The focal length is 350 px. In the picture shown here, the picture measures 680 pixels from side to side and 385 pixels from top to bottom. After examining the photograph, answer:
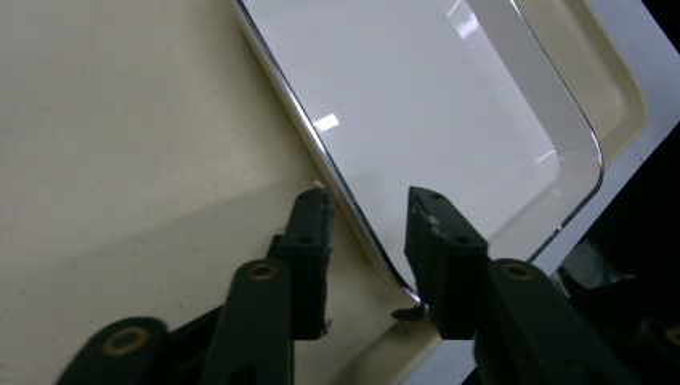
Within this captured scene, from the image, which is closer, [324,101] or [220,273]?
[220,273]

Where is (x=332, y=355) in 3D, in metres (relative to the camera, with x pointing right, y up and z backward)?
(-0.002, -0.049, -0.103)

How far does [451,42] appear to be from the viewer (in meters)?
0.18

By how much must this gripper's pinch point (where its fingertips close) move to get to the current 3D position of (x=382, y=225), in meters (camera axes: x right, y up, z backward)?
(0.005, -0.006, -0.013)

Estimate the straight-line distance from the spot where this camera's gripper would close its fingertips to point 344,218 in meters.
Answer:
0.01

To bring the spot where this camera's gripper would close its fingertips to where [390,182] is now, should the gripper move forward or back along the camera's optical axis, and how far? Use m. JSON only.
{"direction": "forward", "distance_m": 0.021}

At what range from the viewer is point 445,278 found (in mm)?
71

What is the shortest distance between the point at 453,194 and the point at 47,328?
137mm

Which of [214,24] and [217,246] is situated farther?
[214,24]

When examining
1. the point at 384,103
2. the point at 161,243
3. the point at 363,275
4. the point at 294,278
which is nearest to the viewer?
the point at 294,278

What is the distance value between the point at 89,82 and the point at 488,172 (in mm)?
158

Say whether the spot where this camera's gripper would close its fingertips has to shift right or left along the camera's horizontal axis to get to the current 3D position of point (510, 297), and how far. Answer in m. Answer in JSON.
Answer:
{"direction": "right", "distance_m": 0.019}

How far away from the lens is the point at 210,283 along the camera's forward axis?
94mm

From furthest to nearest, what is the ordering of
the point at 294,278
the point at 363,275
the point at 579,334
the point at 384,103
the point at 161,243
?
the point at 384,103 → the point at 363,275 → the point at 161,243 → the point at 294,278 → the point at 579,334

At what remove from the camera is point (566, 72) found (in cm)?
22.9

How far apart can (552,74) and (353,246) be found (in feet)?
0.56

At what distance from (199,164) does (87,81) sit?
0.122 ft

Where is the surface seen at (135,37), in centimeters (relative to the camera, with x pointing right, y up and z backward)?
(-6.2, 4.7, -10.6)

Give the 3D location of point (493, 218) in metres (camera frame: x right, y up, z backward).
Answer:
(0.070, -0.012, -0.156)

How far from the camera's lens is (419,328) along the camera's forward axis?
0.12 m

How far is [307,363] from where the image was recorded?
0.10 m

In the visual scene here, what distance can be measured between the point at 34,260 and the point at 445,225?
93 millimetres

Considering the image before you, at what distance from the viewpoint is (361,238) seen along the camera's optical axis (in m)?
0.11

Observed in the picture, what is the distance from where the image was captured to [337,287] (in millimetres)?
111

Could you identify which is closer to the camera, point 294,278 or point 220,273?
point 294,278

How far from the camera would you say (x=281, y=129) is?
0.12 meters
